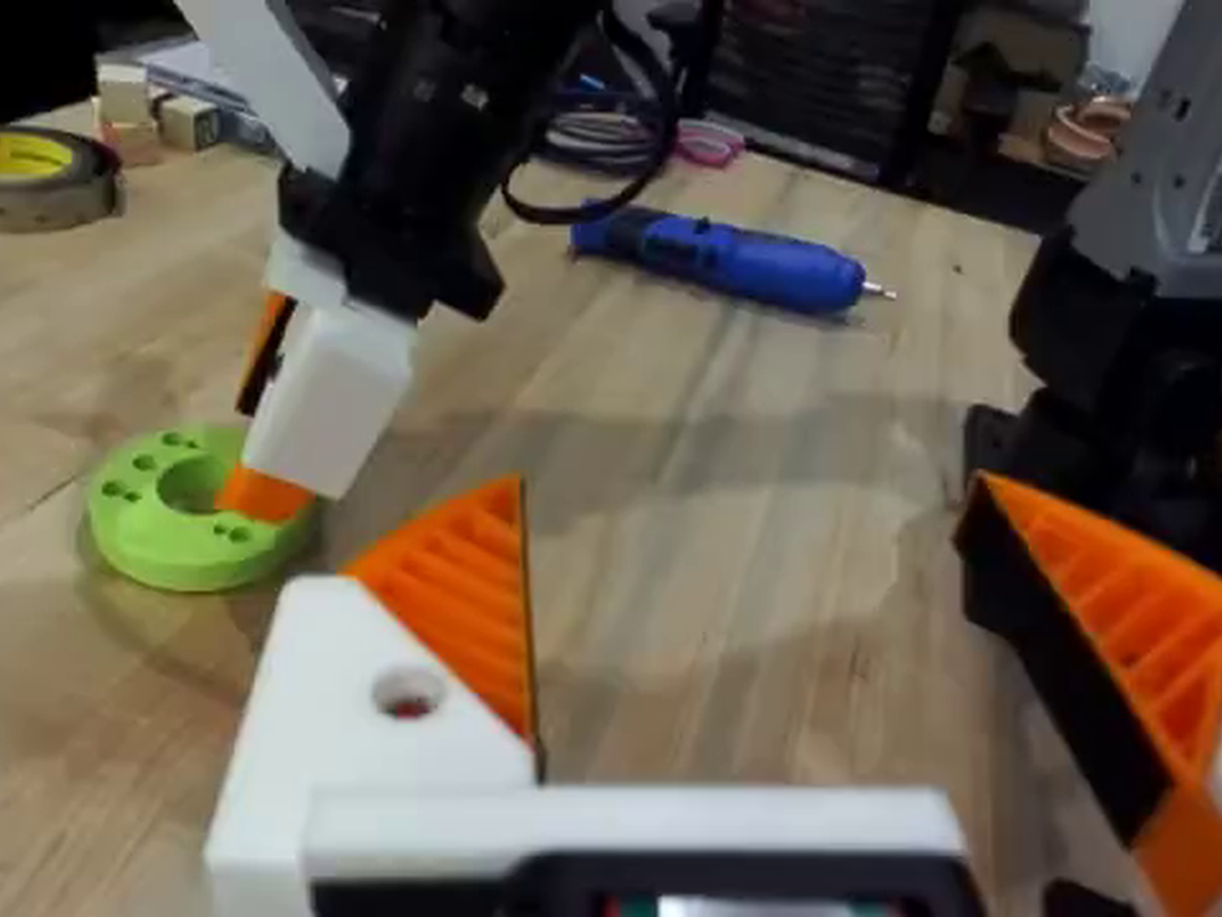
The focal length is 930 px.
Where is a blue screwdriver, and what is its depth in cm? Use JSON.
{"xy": [785, 271], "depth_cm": 62.4}
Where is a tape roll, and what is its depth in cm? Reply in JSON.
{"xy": [16, 179], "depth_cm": 55.0}
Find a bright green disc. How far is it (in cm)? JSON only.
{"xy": [192, 548], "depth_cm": 35.3}
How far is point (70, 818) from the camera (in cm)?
28.3
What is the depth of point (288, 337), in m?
0.30
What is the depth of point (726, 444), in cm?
50.4
